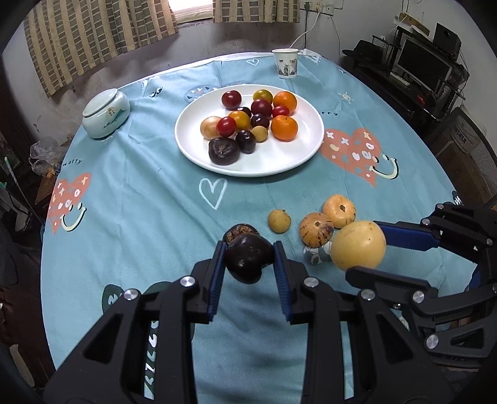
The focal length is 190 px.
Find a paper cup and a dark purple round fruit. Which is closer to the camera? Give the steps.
Paper cup: pixel (285, 58), depth ≈ 39.2 cm
Dark purple round fruit: pixel (245, 139), depth ≈ 27.4 cm
Compare the depths: 27.4 < 39.2
Closer: dark purple round fruit
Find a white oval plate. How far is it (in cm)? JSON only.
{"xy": [273, 156], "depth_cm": 29.0}
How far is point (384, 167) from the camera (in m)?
0.284
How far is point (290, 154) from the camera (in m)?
0.291
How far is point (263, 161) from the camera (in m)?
0.284
